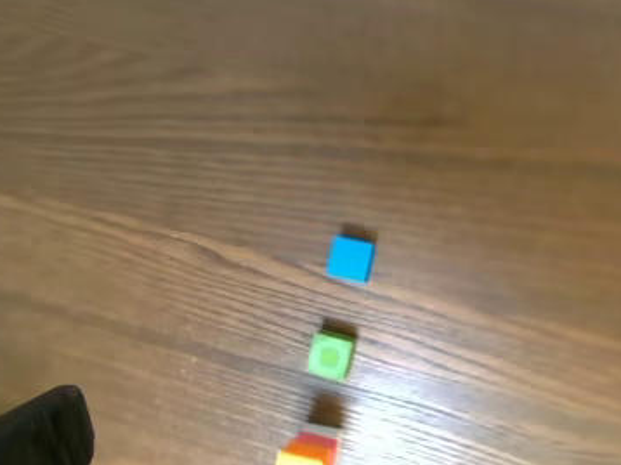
Should the end effector go left or right so it's aligned with the blue cube located at 351,259? -> Pretty sure it's left.
How much more forward travel do the fingers need to be level with the blue cube located at 351,259? Answer in cm. -> About 24.3 cm, forward only.
